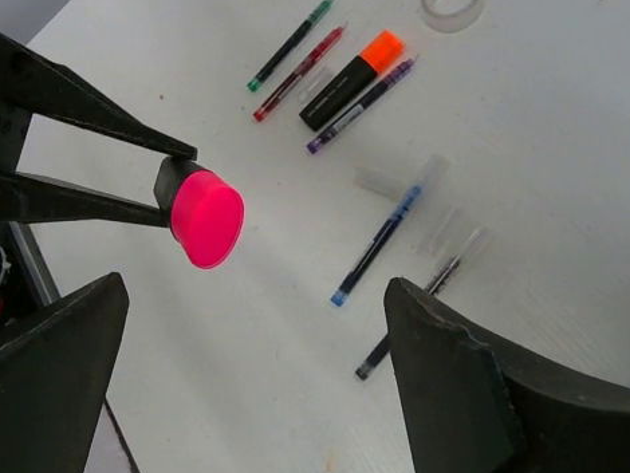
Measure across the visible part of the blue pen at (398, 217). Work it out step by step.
Actual span ≈ 14.2 cm
Edges: (335, 305), (441, 159)
Span in the image = √((441 - 335)² + (305 - 159)²) = 180 px
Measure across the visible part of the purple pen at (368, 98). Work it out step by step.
Actual span ≈ 11.7 cm
Edges: (310, 150), (414, 59)
Span in the image = √((414 - 310)² + (150 - 59)²) = 138 px
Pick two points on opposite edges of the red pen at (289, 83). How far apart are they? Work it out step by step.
Actual span ≈ 12.0 cm
Edges: (256, 119), (345, 24)
Span in the image = √((345 - 256)² + (119 - 24)²) = 130 px
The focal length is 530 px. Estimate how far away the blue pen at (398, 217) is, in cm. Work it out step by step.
Distance from the camera = focal length · actual span / span in the image = 530 · 14.2 / 180 = 41.8 cm
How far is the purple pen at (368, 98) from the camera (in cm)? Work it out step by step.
Distance from the camera = focal length · actual span / span in the image = 530 · 11.7 / 138 = 44.9 cm
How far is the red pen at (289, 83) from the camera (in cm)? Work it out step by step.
Distance from the camera = focal length · actual span / span in the image = 530 · 12.0 / 130 = 48.9 cm
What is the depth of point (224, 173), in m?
0.496
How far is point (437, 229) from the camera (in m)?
0.399
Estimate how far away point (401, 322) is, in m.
0.133
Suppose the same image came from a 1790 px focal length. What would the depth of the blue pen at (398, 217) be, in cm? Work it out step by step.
Distance from the camera = focal length · actual span / span in the image = 1790 · 14.2 / 180 = 141.2 cm
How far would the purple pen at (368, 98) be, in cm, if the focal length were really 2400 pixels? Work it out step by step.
Distance from the camera = focal length · actual span / span in the image = 2400 · 11.7 / 138 = 203.5 cm
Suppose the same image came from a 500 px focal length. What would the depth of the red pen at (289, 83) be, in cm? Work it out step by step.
Distance from the camera = focal length · actual span / span in the image = 500 · 12.0 / 130 = 46.2 cm
